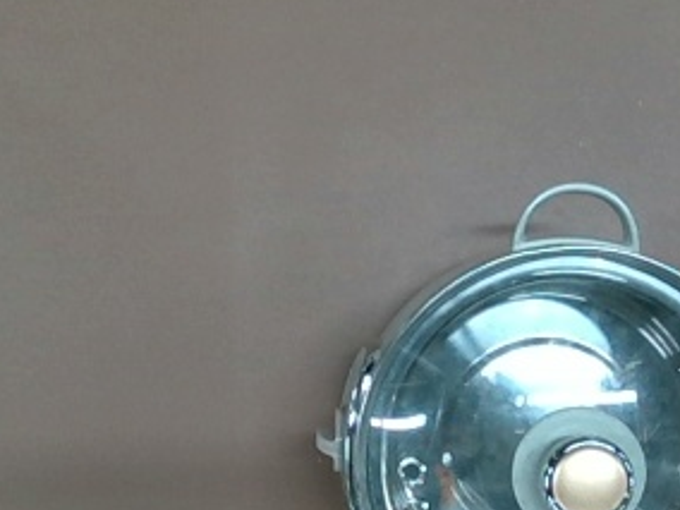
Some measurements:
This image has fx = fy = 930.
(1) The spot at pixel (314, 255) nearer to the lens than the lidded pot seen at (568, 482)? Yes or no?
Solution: no
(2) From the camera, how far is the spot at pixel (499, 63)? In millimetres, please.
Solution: around 638 millimetres
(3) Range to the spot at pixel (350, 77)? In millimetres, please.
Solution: around 644 millimetres
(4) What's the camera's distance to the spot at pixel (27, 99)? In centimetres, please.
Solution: around 66 centimetres
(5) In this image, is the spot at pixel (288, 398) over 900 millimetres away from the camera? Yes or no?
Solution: no
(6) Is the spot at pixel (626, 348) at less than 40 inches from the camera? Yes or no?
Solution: yes
